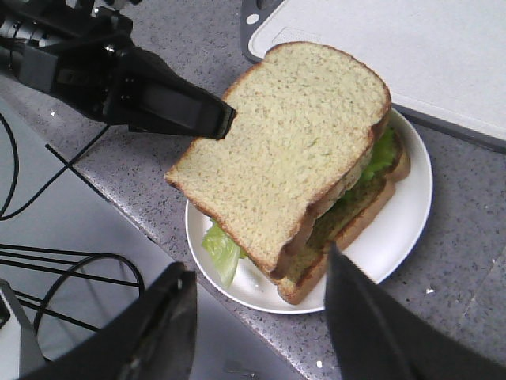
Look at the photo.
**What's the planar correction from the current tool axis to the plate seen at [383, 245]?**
8.3 cm to the right; 5.7 cm down

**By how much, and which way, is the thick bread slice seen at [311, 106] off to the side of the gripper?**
3.6 cm to the right

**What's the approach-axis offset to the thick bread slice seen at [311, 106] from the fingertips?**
approx. 15.9 cm

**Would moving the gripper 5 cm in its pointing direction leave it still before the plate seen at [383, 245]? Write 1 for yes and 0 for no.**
1

